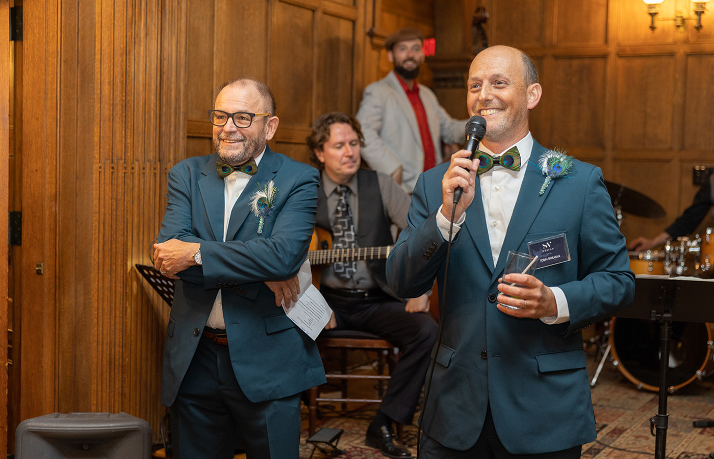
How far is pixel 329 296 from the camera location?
410 centimetres

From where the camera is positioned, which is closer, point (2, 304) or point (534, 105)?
point (534, 105)

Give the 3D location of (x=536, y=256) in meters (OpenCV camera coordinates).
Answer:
(0.45, 0.07, 1.80)

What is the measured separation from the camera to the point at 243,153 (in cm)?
251

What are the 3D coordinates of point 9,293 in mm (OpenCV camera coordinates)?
(-1651, 304, 3438)

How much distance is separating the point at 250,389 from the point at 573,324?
1.10 meters

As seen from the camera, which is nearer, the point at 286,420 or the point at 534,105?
the point at 534,105

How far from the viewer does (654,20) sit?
6402mm

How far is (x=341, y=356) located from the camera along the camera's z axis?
4.55 meters

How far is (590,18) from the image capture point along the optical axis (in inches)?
263

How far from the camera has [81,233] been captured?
3266 millimetres

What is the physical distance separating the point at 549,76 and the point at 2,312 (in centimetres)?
529

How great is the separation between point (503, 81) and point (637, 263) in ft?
11.4

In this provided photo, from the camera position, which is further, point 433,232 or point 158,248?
point 158,248

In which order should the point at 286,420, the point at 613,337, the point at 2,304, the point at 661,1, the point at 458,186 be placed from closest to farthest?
the point at 458,186 → the point at 286,420 → the point at 2,304 → the point at 613,337 → the point at 661,1

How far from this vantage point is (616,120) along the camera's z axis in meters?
6.64

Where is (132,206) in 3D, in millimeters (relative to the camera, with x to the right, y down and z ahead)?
(-1038, -105, 3338)

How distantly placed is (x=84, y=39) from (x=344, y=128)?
1450 millimetres

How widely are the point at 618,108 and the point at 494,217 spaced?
5209 mm

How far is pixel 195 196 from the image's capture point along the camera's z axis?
2.53m

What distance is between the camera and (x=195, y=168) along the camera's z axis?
258 centimetres

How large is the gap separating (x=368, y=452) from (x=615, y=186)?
269cm

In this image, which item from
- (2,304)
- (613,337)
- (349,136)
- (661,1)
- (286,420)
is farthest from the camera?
(661,1)
